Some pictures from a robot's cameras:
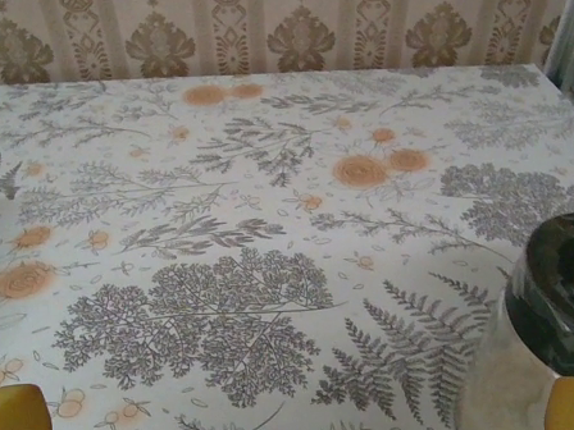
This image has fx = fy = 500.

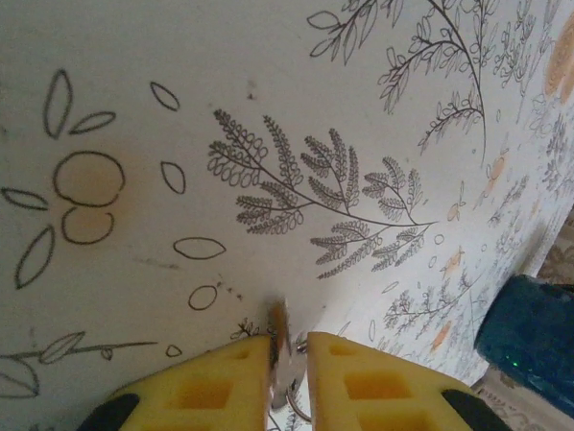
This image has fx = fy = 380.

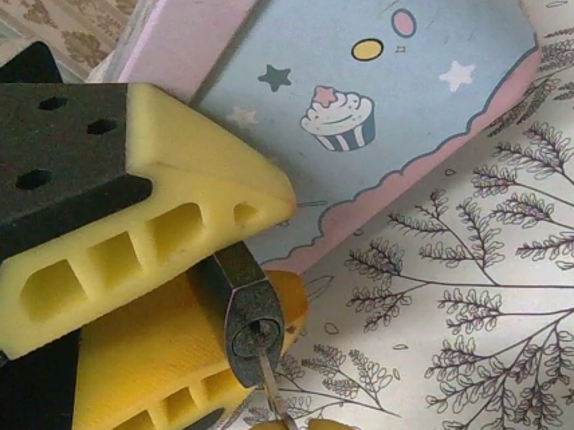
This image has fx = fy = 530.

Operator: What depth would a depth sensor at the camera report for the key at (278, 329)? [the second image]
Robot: 0.094 m.
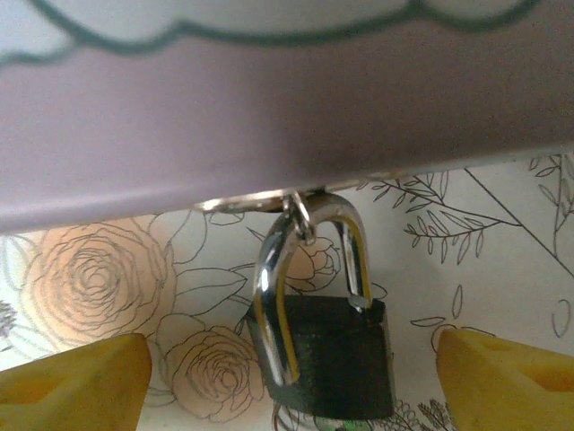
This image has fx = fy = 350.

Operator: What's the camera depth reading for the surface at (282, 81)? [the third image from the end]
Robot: 0.064 m.
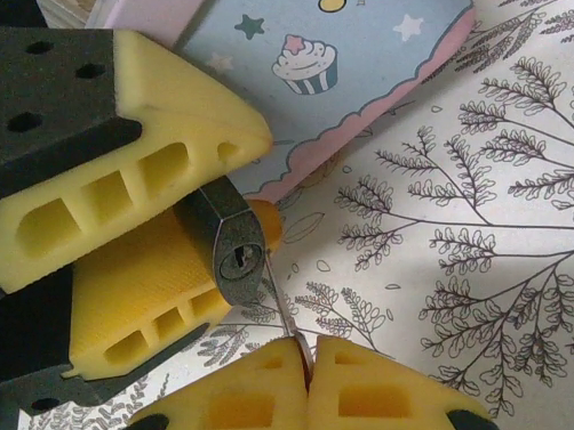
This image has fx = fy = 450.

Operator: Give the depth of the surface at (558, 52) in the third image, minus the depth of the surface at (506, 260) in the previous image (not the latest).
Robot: 0.068 m.
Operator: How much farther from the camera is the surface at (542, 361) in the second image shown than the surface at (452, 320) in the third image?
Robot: 0.137 m.
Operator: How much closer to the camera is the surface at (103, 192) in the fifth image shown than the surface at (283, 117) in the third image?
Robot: 0.039 m.
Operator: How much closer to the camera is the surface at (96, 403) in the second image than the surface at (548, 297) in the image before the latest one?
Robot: 0.036 m.
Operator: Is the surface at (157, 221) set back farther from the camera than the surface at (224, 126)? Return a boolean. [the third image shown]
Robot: False
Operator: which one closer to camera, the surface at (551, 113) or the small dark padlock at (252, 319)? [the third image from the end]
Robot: The small dark padlock at (252, 319).
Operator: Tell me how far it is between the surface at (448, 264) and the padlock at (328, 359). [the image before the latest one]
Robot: 0.047 m.
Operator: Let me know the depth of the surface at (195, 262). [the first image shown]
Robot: 0.316 m.
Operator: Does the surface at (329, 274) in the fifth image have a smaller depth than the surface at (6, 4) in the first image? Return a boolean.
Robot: True
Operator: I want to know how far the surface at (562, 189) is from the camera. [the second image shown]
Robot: 0.340 m.
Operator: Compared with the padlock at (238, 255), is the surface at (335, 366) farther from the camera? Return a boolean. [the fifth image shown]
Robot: False
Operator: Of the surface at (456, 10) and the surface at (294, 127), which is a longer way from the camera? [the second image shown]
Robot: The surface at (456, 10).
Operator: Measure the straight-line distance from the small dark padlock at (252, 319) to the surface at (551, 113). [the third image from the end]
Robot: 0.113 m.
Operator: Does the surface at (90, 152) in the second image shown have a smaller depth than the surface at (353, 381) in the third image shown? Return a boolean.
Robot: True
